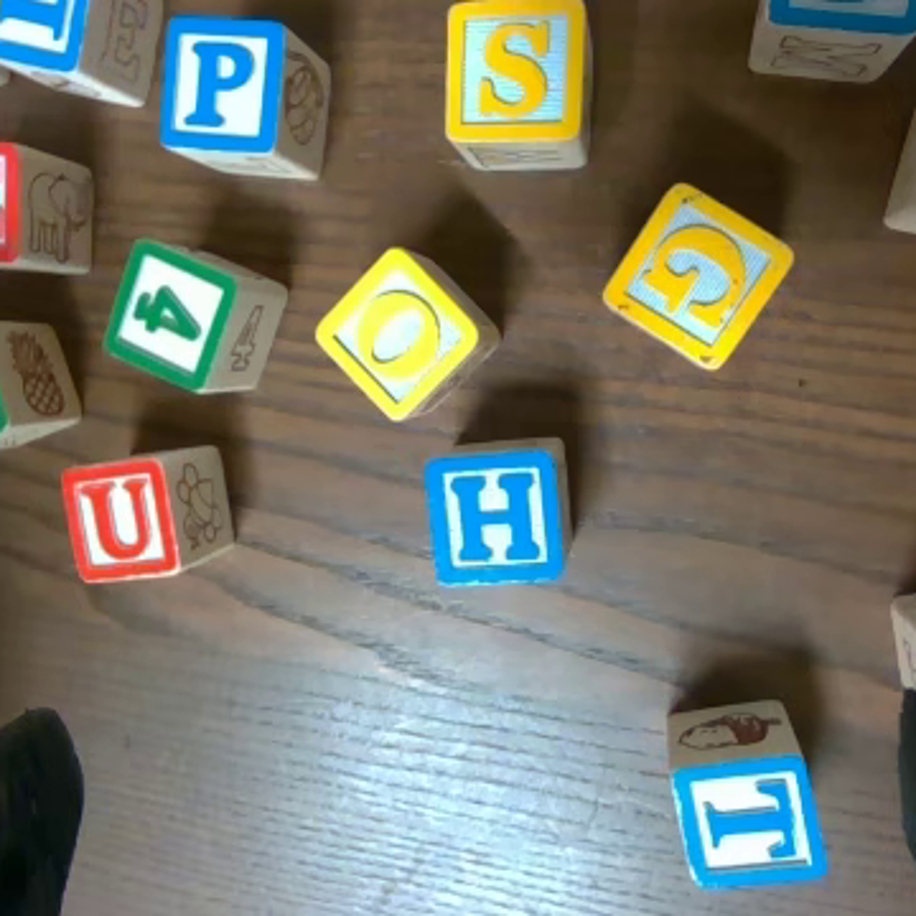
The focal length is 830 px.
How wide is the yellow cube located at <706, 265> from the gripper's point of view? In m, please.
0.030 metres.
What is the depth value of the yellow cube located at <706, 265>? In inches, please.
6.9 inches.
